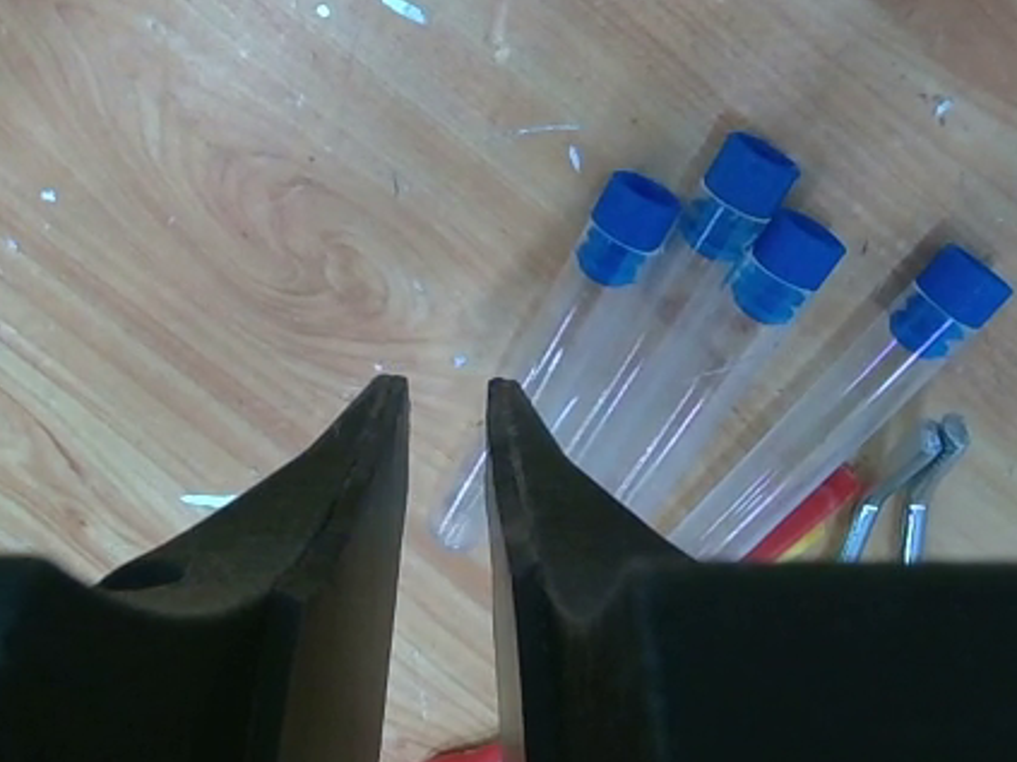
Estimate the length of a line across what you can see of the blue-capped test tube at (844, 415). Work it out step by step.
Actual size: about 1.4 cm
Opposite edges: (813, 386), (867, 438)
Apparent size = sqrt((867 - 813)^2 + (438 - 386)^2) = 75 px
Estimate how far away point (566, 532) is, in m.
0.085
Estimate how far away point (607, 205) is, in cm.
15.3
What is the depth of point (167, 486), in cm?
20.1
